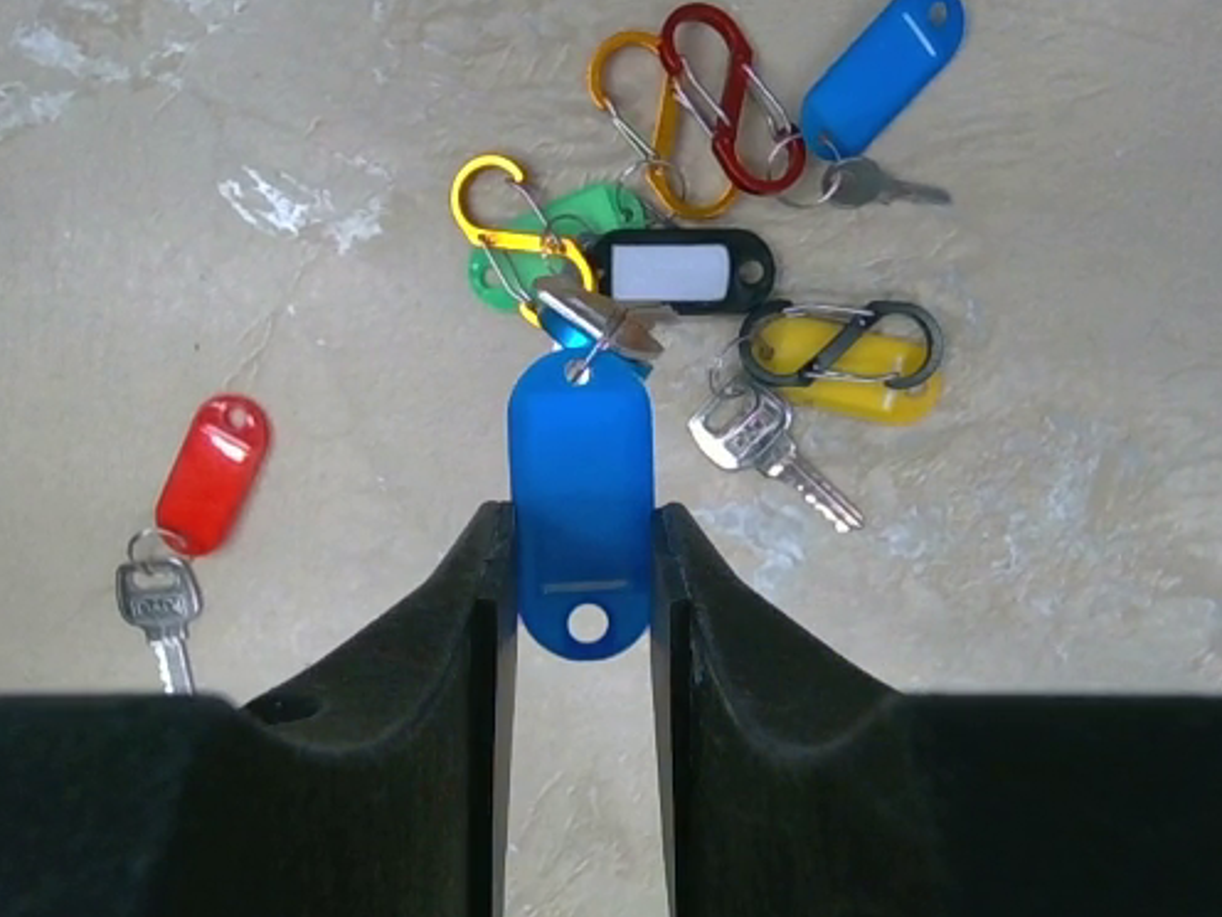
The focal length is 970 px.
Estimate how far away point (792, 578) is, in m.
0.264
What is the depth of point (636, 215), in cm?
24.8
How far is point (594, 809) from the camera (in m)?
0.281
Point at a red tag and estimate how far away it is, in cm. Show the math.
Pixel: (213, 474)
Edges: (179, 552), (245, 398)
Size in the image = sqrt((245 - 179)**2 + (552 - 398)**2) = 168 px
Physical size ~ 4.9 cm
Depth = focal length * physical size / size in the image = 970 * 4.9 / 168 = 28.3 cm
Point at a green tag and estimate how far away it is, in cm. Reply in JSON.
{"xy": [590, 210], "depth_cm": 24.8}
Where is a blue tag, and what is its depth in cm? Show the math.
Pixel: (580, 437)
Edges: (578, 385), (588, 658)
Size in the image = sqrt((588 - 578)**2 + (658 - 385)**2) = 273 px
Physical size ~ 4.2 cm
Depth = focal length * physical size / size in the image = 970 * 4.2 / 273 = 14.9 cm
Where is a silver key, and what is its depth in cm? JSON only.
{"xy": [158, 590], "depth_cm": 28.1}
